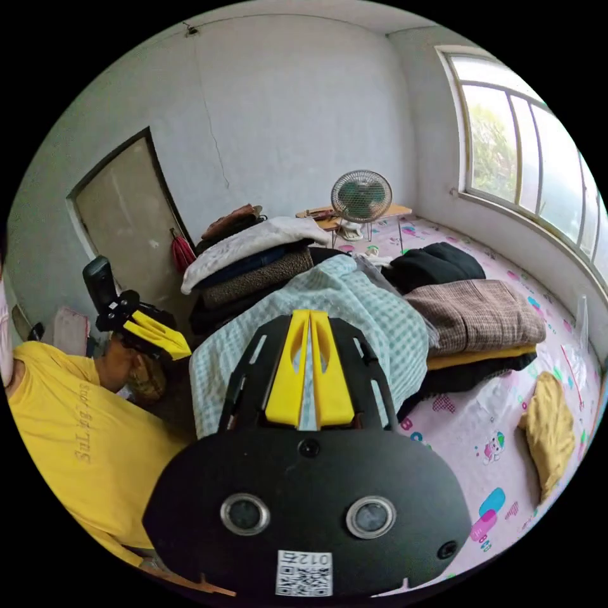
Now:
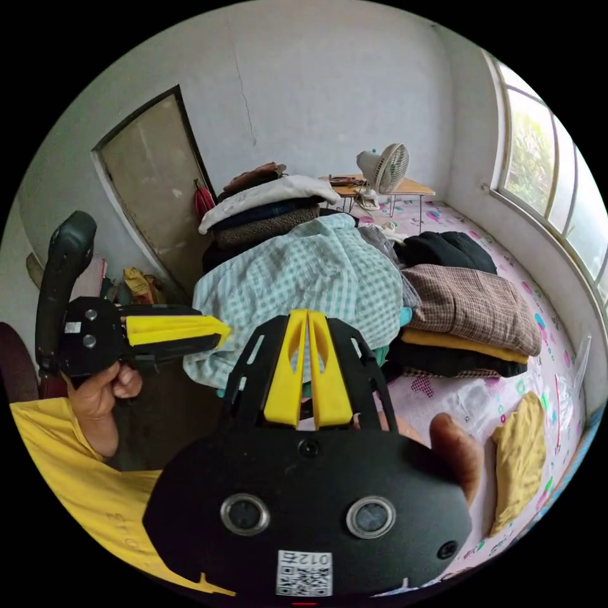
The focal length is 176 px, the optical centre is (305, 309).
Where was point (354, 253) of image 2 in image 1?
[372, 305]
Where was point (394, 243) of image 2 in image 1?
[381, 268]
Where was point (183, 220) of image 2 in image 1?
[163, 272]
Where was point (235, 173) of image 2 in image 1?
[212, 220]
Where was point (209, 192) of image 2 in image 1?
[186, 242]
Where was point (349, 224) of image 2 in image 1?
[352, 267]
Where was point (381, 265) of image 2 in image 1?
[403, 313]
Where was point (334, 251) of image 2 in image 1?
[351, 307]
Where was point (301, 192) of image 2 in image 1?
[291, 237]
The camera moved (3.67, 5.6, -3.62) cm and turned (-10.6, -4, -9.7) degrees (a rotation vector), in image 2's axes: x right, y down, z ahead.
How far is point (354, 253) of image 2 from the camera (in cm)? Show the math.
Same point in image 1: (372, 305)
Lens distortion: small
Without the rotation = (372, 305) rotated by (10.6, 4, 9.7) degrees = (390, 285)
Shift in x = 390 - 354 = 36 px
Pixels from centre = 390 - 305 = 85 px
Depth = (focal length · move right - pixels from centre · move ahead) / shift = (176 · 3.67 - 85 · (-3.62)) / 36 = (645.92 - (-307.7)) / 36 = 953.62 / 36 = 26.5 cm
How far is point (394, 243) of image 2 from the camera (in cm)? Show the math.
Same point in image 1: (381, 268)
Lens distortion: too large to triangulate
Depth by eye ≈ 90.2 cm
